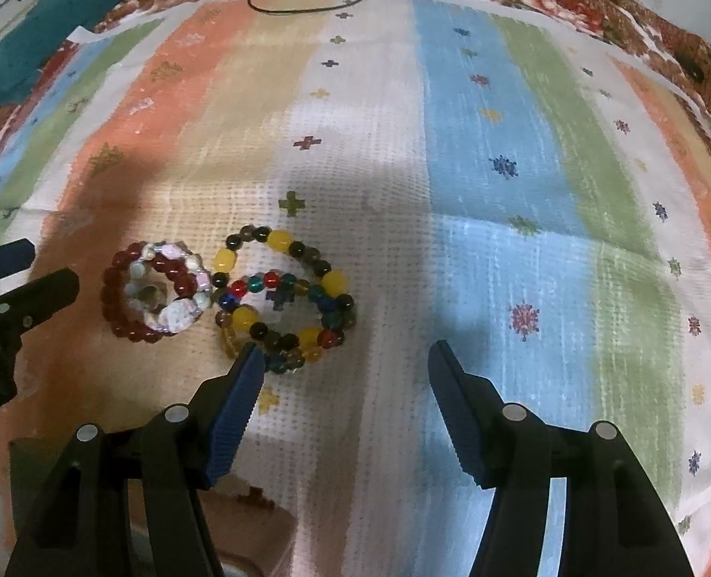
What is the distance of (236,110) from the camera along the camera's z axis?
0.23 metres

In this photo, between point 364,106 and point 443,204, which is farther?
point 364,106

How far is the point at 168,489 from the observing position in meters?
0.05

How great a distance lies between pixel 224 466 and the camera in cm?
7.1

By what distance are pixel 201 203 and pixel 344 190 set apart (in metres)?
0.10

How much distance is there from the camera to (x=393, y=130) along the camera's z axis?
21.9cm

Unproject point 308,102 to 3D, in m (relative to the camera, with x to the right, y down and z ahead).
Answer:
(-0.037, -0.147, 0.231)

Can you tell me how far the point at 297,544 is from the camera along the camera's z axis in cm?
12.9

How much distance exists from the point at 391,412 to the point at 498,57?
359 mm

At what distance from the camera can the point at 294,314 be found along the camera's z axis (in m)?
0.17

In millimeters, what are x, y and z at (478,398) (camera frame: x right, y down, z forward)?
(32, 29, 80)

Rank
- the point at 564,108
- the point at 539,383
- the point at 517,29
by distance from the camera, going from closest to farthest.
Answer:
the point at 539,383 < the point at 564,108 < the point at 517,29

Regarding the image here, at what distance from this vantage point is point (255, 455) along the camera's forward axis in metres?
0.15

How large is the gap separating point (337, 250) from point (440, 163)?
0.10 meters

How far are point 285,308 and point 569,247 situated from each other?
0.18 m

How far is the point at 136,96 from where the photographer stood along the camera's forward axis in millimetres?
245

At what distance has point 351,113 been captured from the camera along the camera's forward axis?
0.738 feet

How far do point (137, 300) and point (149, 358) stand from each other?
37mm

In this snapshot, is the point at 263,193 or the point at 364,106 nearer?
the point at 263,193

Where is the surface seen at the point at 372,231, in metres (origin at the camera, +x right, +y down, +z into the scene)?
(0.009, -0.032, 0.183)

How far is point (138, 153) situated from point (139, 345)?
164mm

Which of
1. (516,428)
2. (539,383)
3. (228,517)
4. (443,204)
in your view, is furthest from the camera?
(443,204)

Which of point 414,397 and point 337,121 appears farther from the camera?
point 337,121
